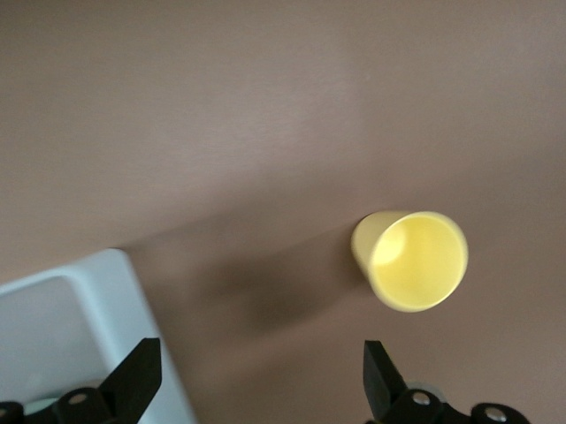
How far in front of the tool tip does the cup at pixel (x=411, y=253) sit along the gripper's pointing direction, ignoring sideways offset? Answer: Looks like 0.166m.
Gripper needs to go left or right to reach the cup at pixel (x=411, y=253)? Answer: Confirmed: right.
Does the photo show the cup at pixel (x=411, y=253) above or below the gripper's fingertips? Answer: The cup at pixel (x=411, y=253) appears above the gripper's fingertips in the photo.
